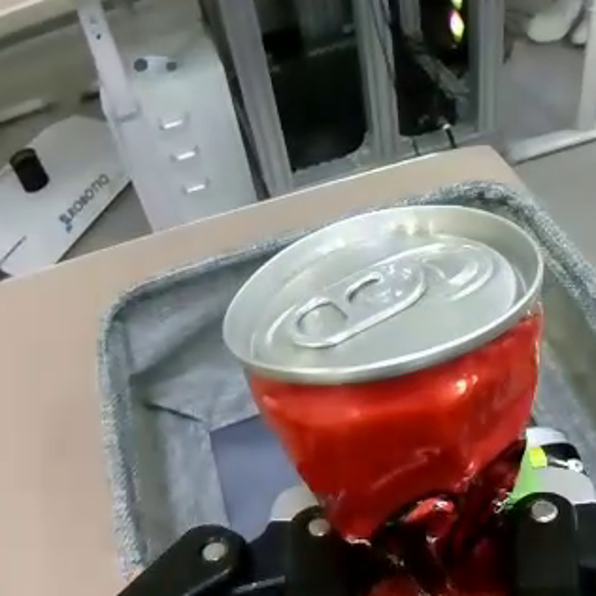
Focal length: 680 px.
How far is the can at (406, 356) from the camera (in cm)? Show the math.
True size ≈ 4.4 cm
Edge pixels: (271, 424), (541, 289)
Size in the image = √((541 − 271)² + (424 − 289)²) = 302 px
Distance from the camera = focal length × true size / size in the image = 680 × 4.4 / 302 = 9.9 cm
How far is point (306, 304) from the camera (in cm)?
11.0
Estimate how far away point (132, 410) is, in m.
0.317
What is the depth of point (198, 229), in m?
0.472
